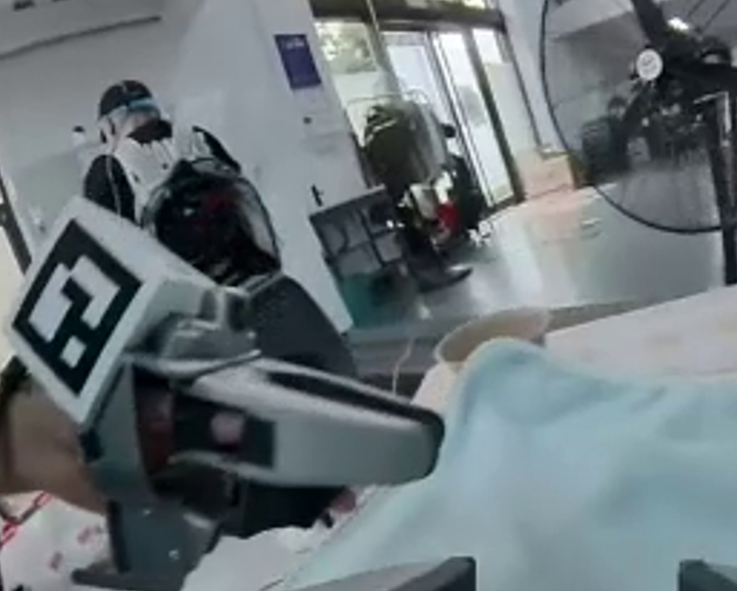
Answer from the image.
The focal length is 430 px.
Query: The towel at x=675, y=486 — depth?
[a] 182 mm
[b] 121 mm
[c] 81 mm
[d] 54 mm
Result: a
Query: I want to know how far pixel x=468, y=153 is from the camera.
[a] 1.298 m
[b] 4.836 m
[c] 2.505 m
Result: b
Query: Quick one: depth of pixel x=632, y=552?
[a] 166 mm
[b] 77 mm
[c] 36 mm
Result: a
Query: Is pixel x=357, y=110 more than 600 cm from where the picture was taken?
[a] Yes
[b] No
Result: b
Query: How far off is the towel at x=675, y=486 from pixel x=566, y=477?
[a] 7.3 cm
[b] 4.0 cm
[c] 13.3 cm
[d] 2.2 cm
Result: a
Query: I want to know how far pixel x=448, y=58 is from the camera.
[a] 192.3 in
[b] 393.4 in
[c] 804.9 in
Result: a
